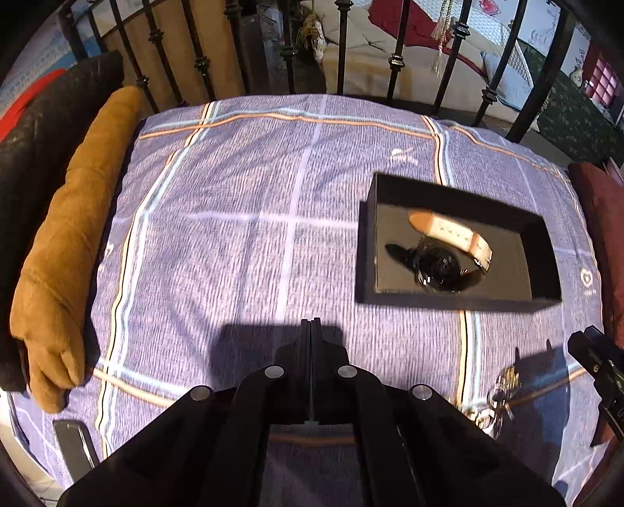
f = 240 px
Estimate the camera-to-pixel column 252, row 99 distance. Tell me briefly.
The camera is 27 cm from pixel column 252, row 99.
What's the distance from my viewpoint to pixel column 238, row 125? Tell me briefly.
Roughly 25 cm from the viewpoint.
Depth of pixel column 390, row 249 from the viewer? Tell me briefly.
19 cm from the camera.
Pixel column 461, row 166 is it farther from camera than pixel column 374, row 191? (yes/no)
Yes
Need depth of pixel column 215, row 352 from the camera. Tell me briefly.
It's roughly 15 cm from the lens.
